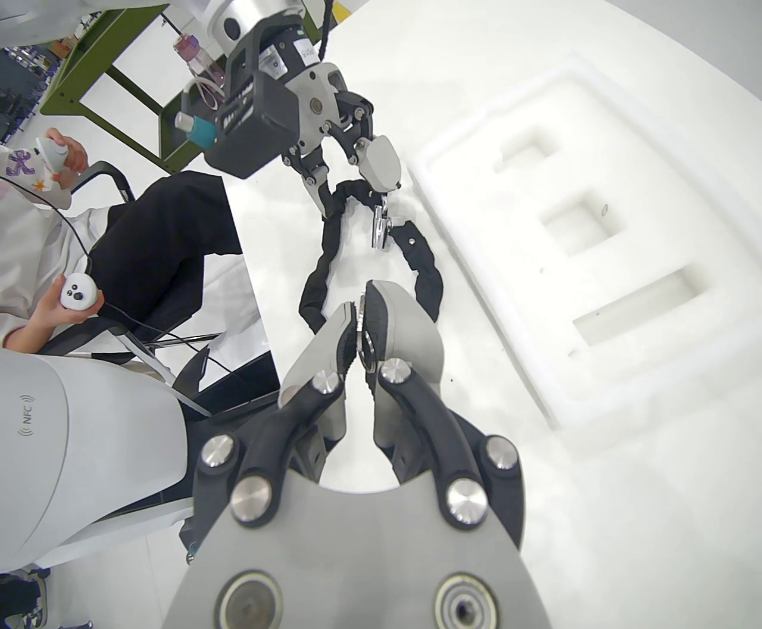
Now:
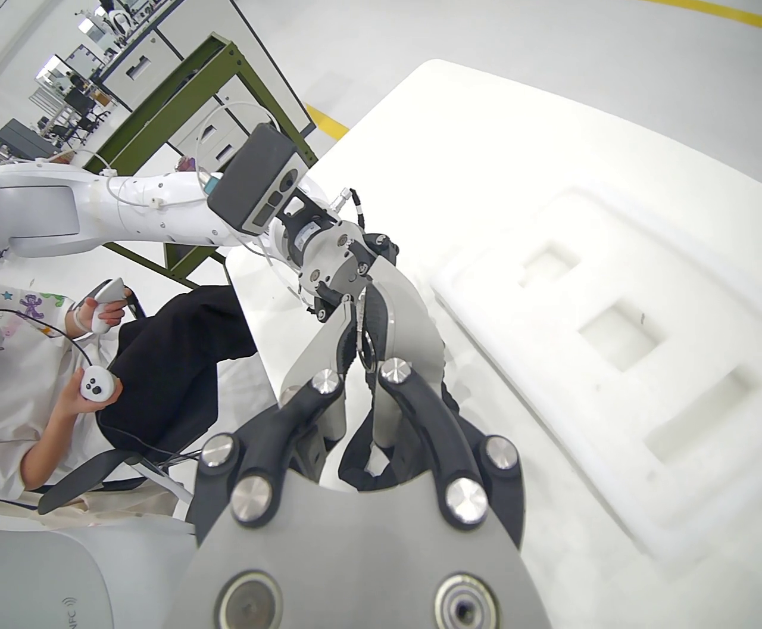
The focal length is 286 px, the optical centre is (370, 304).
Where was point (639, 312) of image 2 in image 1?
[602, 203]
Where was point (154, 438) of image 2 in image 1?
[141, 314]
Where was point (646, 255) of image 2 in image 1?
[625, 149]
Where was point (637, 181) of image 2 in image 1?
[641, 82]
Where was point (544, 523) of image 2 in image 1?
[469, 392]
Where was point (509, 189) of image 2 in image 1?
[509, 78]
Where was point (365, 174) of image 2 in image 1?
[364, 55]
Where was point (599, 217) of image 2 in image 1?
[589, 107]
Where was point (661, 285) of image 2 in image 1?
[632, 179]
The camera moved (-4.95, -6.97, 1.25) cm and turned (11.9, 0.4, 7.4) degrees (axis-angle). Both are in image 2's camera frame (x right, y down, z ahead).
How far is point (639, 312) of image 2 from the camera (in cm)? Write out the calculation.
In image 1: (602, 203)
Lens distortion: too large to triangulate
Depth by eye ≈ 23.7 cm
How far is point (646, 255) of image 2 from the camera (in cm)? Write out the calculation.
In image 1: (625, 149)
Lens distortion: too large to triangulate
Depth by eye ≈ 24.8 cm
